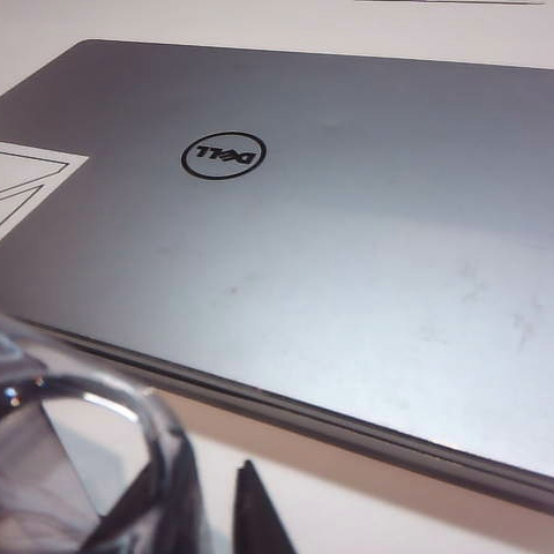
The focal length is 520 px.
Suppose the round logo was accidentally set down in the laptop's spot. To return it, should it go right or left in this view?
left
Which side of the laptop, left or right from the camera's view, can a gripper come in from sideways with no risk of bumping the round logo?
right
Suppose you tipped the photo onto its side so its top edge faced right. Which of the laptop or the round logo would sit nearer the left edge?
the laptop
